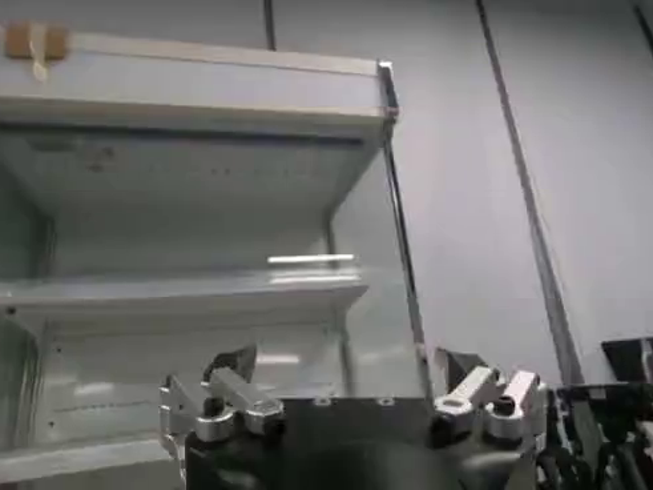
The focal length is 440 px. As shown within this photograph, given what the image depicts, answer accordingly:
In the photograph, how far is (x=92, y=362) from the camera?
122.9cm

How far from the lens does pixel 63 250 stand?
1.327m

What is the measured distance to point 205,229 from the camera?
1471 millimetres

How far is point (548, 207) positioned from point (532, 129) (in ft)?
1.353

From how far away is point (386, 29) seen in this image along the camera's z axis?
217.5 centimetres

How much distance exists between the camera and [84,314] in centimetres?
114.8

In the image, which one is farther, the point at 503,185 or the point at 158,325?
the point at 503,185

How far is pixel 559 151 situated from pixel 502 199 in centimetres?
47.2

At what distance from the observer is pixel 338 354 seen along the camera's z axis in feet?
4.733

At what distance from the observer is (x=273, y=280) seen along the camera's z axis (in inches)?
43.79

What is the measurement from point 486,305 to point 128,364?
4.576ft

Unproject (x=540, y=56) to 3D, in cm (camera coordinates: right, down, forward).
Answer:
(115.4, -101.5, 238.5)

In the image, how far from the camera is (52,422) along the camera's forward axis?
1149 millimetres

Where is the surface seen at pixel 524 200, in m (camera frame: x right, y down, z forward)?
(0.937, -0.210, 2.090)

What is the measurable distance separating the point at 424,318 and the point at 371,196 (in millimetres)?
734

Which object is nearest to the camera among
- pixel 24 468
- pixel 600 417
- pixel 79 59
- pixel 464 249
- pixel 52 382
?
pixel 24 468

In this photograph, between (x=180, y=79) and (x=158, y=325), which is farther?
(x=158, y=325)
